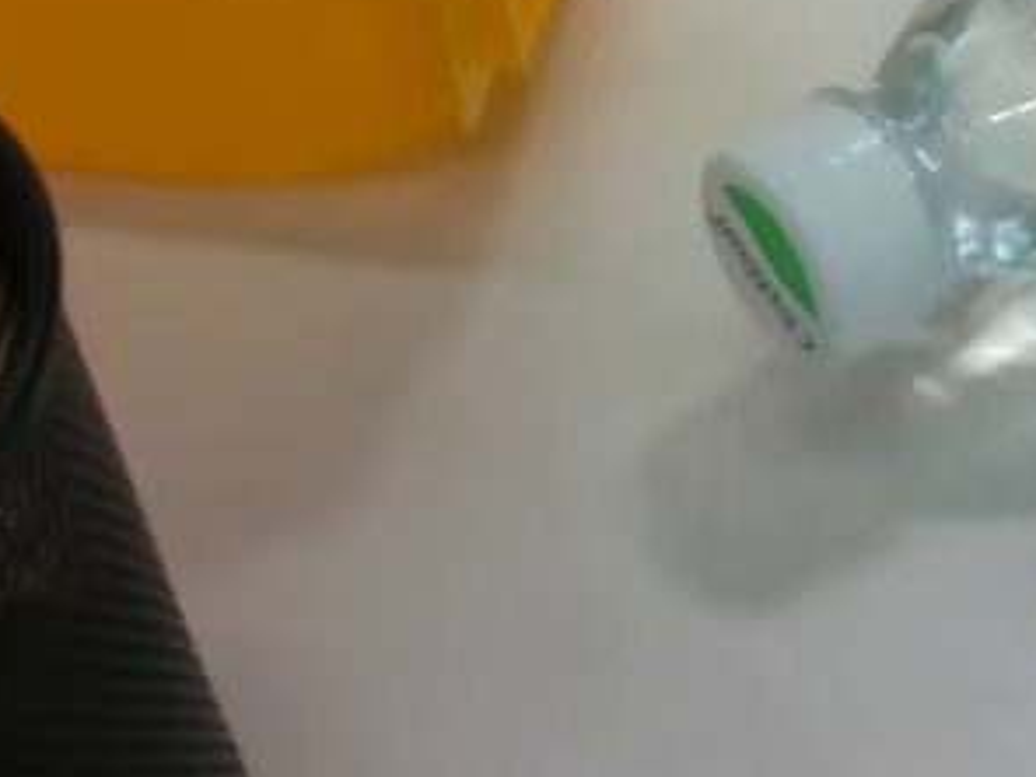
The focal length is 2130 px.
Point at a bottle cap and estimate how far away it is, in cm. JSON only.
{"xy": [817, 208], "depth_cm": 26.1}
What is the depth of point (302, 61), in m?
0.299
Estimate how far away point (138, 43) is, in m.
0.302
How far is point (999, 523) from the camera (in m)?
0.276
